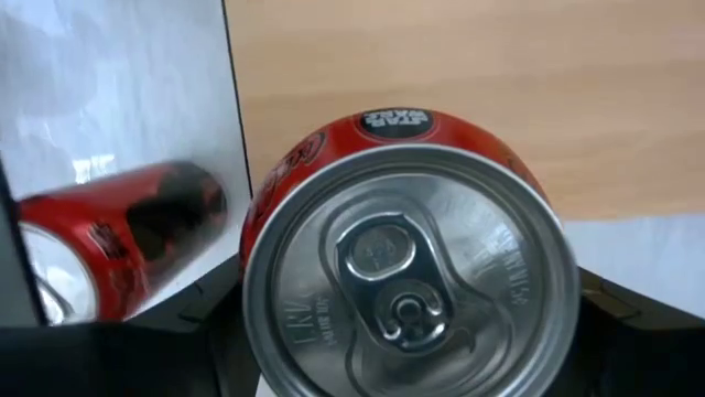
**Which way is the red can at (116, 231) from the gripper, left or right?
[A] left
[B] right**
[A]

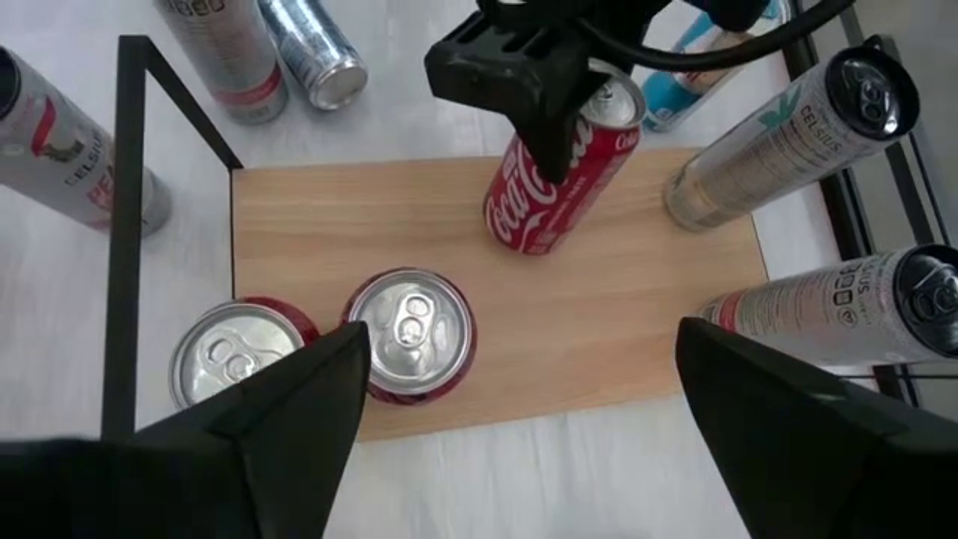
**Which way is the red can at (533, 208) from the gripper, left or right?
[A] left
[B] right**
[B]

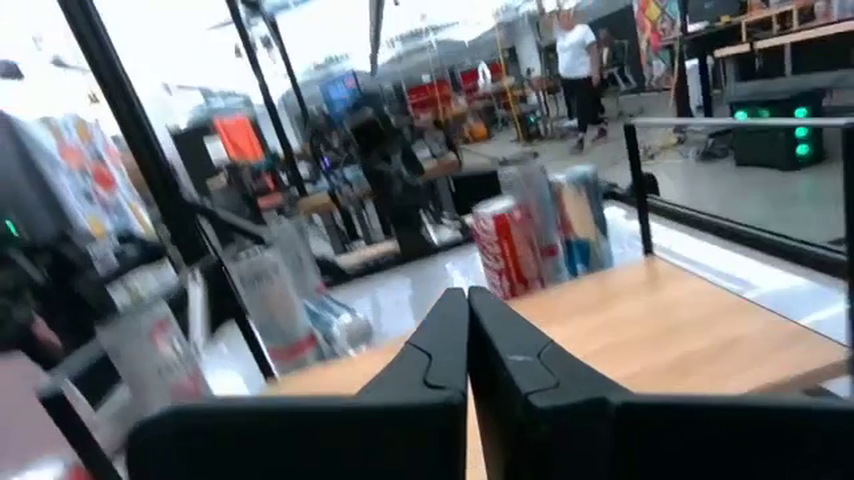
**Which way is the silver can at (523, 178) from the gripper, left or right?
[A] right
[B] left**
[A]

